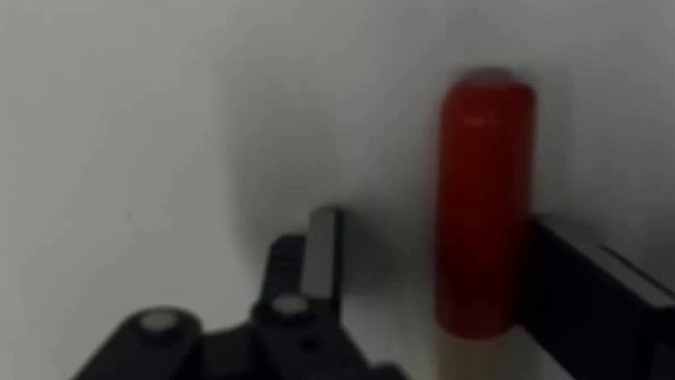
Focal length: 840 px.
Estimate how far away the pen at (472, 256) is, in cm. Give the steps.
Physical span ≈ 1.6 cm
Edge pixels: (435, 254), (523, 259)
Span in pixels = √((523 − 435)² + (259 − 254)²) = 88 px
Distance = focal length × physical span / span in pixels = 840 × 1.6 / 88 = 15.3 cm
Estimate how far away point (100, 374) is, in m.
0.110
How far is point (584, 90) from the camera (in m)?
0.154
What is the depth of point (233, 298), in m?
0.176
